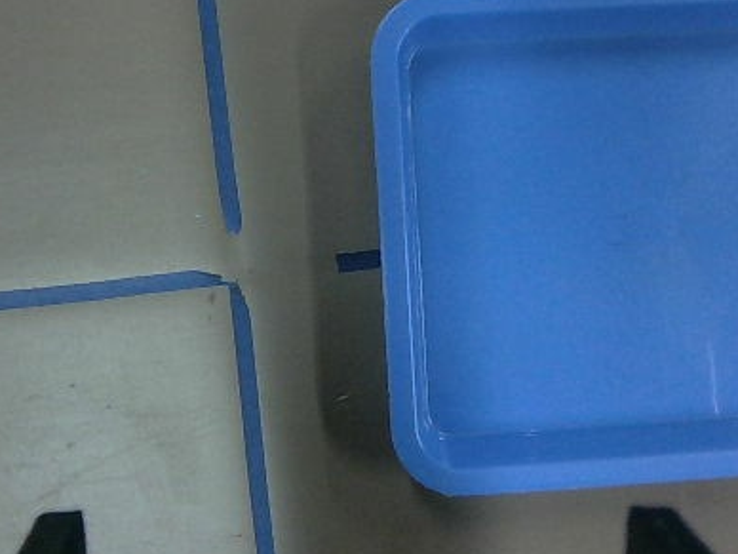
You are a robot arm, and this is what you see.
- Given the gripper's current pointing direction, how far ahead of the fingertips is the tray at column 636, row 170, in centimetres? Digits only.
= 33.7
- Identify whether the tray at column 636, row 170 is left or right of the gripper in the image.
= right
